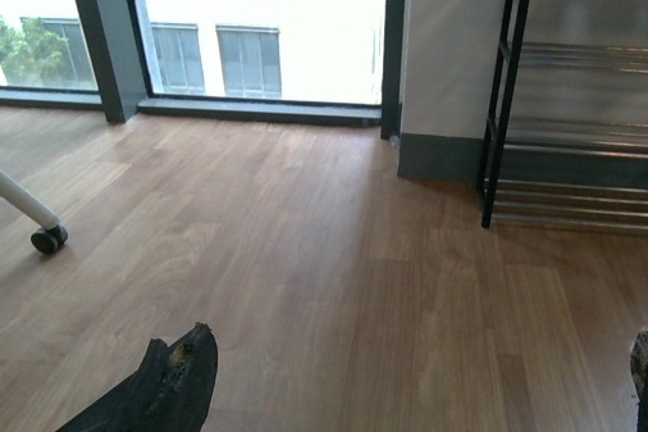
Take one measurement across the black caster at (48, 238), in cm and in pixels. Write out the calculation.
Actual size ~ 6.2 cm
Edge pixels: (38, 249), (61, 226)
Size in the image = sqrt((61 - 38)**2 + (249 - 226)**2) = 33 px
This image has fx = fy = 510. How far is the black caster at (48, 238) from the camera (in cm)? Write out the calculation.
Distance from the camera = focal length * actual size / size in the image = 510 * 6.2 / 33 = 95.8 cm
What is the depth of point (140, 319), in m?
0.83
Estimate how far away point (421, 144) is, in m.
1.27
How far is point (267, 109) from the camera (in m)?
1.68
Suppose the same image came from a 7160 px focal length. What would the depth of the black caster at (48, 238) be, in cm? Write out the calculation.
Distance from the camera = focal length * actual size / size in the image = 7160 * 6.2 / 33 = 1345.2 cm
